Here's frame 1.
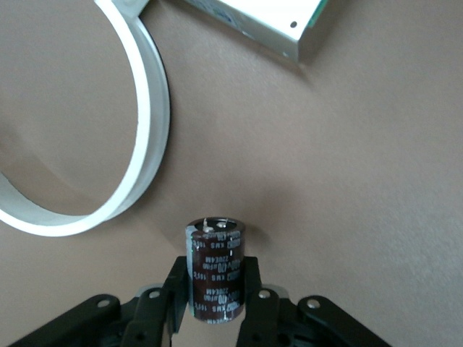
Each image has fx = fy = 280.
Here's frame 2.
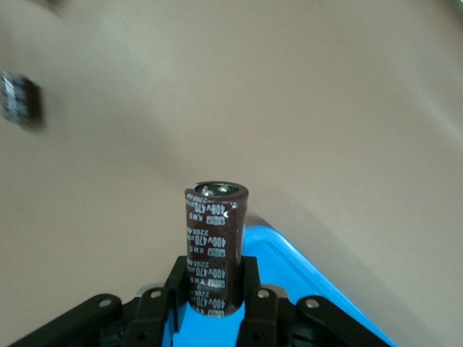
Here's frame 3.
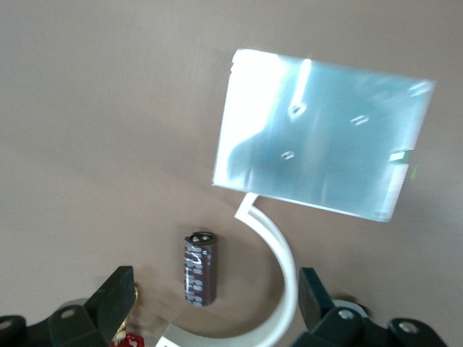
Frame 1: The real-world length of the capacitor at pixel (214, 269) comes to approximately 0.053m.
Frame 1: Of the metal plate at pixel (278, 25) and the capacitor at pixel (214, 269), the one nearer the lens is the metal plate.
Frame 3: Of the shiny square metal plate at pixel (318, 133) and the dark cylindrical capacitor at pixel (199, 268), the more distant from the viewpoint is the dark cylindrical capacitor.
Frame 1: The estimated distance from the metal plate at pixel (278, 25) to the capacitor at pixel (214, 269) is 0.113m.
